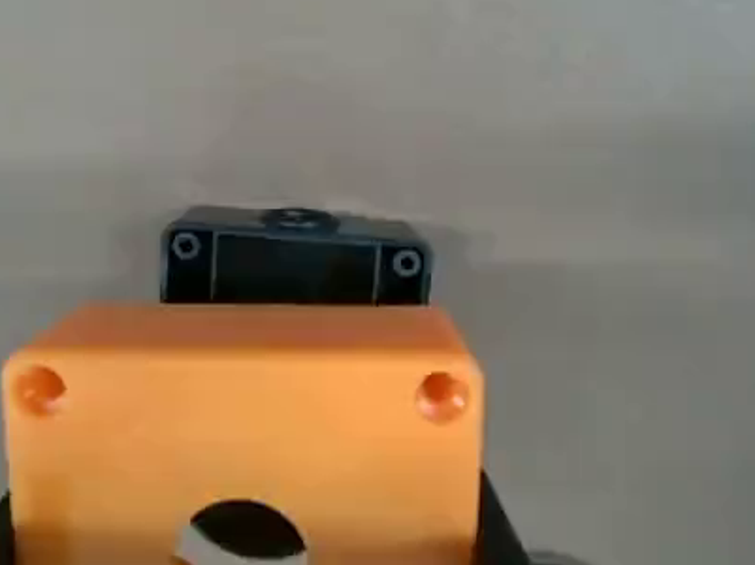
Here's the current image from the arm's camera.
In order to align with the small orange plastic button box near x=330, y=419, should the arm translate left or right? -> right
